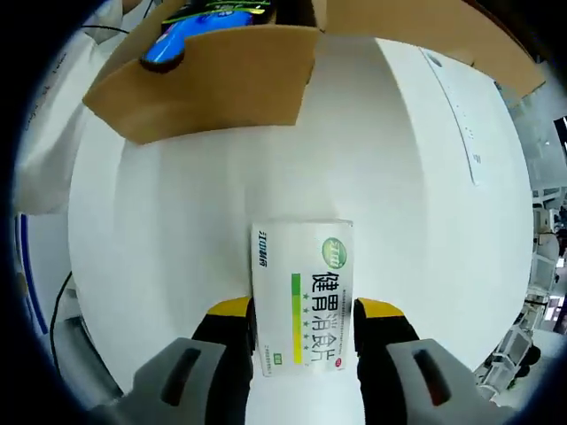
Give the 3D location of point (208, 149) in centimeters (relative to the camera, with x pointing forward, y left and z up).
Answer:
(13.0, 7.3, 5.4)

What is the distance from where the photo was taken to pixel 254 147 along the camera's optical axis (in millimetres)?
134

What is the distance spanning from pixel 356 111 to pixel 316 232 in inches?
4.75

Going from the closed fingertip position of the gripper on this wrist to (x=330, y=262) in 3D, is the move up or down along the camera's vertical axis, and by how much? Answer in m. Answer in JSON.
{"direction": "up", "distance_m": 0.028}

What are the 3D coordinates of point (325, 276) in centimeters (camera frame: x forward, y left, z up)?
(10.7, -1.6, -3.6)

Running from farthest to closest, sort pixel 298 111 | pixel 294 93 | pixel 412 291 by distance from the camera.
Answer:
pixel 412 291
pixel 298 111
pixel 294 93

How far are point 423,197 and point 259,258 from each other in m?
0.155

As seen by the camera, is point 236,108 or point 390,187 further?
point 390,187

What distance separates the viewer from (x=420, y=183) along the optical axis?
0.150 metres

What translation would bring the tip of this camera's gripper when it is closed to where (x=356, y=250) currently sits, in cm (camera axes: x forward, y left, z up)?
(1.1, -3.3, 2.9)

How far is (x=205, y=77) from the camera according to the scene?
70 millimetres

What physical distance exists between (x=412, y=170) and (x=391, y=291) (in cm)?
11.3

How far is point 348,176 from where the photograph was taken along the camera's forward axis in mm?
141

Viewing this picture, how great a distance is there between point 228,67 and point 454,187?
236mm

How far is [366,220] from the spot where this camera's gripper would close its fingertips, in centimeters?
6.7

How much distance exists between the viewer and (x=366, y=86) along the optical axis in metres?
0.150

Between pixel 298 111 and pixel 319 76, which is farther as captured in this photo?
pixel 319 76

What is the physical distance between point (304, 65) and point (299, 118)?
7.0cm

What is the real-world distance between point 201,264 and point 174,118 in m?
0.114

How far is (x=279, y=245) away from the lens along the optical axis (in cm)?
10.5

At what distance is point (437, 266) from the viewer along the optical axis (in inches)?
5.84

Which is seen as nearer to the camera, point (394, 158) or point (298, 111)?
point (298, 111)

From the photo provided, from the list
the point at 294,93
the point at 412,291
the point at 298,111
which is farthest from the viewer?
the point at 412,291

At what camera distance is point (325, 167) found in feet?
0.458

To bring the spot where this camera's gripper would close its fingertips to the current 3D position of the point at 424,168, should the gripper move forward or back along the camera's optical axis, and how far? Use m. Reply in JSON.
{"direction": "forward", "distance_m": 0.024}

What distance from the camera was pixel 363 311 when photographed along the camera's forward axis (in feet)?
0.286

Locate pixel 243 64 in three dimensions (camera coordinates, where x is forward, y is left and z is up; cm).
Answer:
(6.7, 2.8, 7.6)
